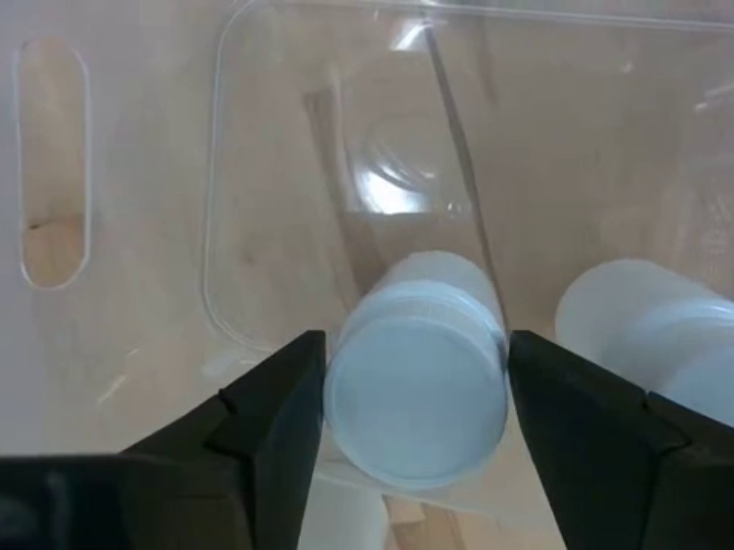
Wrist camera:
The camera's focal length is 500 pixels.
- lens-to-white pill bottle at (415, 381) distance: 9.3 cm
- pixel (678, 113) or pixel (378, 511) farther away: Pixel (378, 511)
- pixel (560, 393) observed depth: 8.2 cm
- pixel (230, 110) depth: 17.2 cm
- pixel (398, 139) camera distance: 16.3 cm
